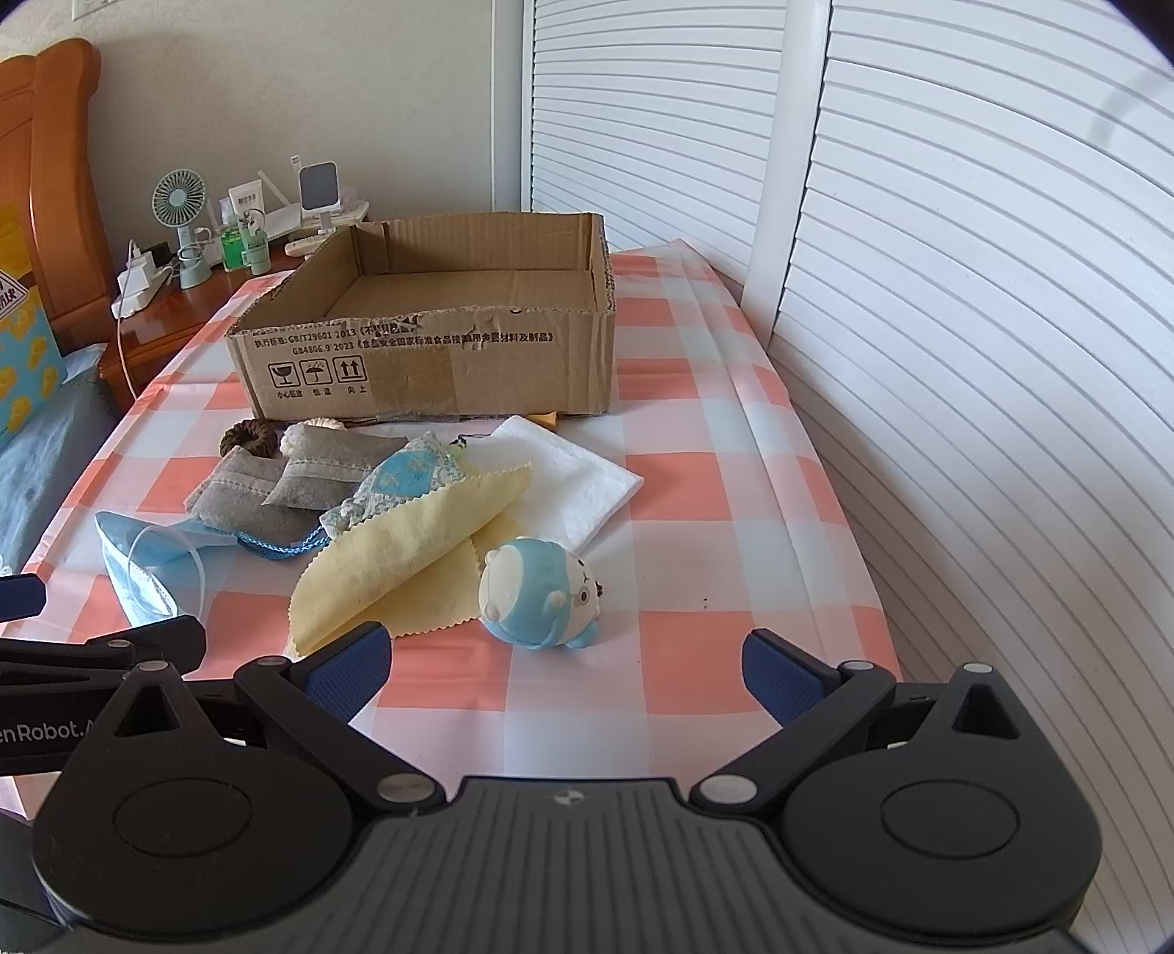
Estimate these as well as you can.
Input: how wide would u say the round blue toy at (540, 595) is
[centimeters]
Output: 5 centimeters
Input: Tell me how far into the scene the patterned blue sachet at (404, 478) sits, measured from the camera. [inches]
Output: 10 inches
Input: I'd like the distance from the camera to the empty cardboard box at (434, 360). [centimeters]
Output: 32 centimeters
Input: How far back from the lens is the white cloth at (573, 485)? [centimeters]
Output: 30 centimeters
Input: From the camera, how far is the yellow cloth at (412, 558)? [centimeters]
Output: 24 centimeters
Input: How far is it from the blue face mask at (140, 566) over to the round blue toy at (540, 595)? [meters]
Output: 0.20 meters
